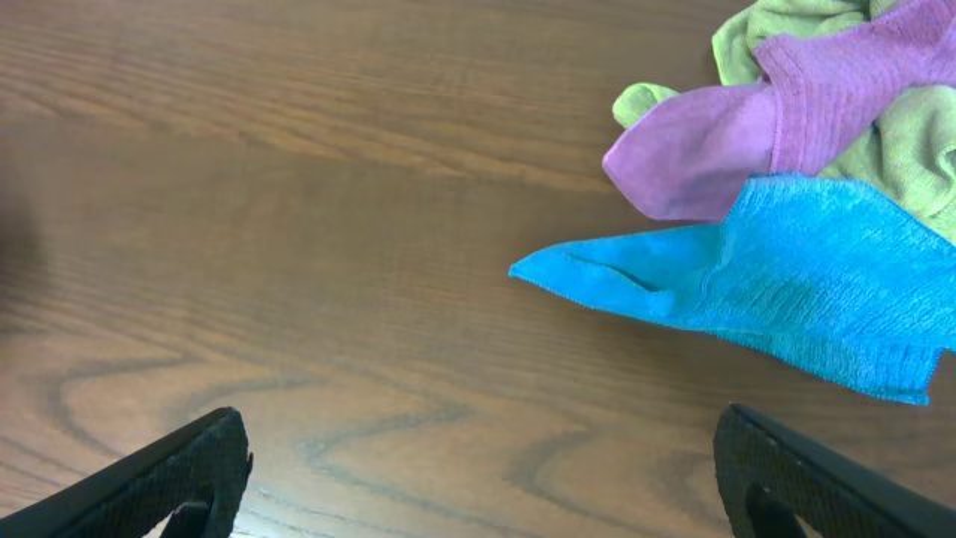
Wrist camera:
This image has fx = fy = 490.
Q1. Where in the image can you see the blue cloth?
A1. 777,292

Q2. Can you see a lime-green cloth? Answer yes or no.
A2. Yes.

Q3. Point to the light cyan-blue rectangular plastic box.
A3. Not in frame.

